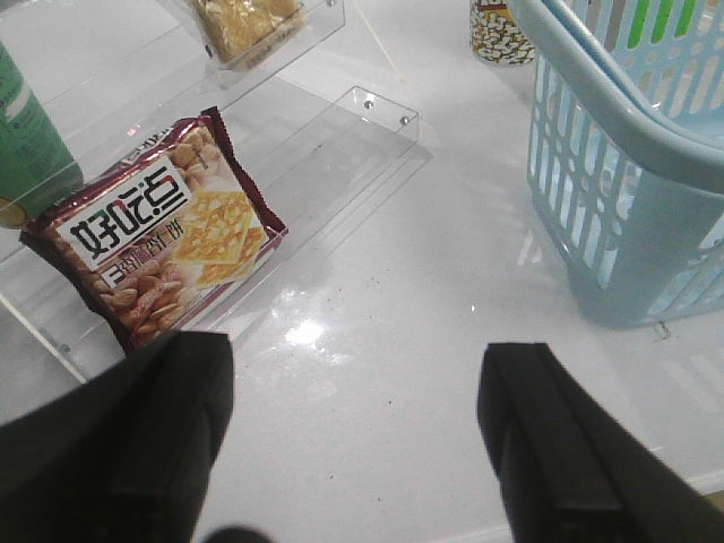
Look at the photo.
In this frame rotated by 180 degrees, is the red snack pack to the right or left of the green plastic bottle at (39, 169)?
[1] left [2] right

1

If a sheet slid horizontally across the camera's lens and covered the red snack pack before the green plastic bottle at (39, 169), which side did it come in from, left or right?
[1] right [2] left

1

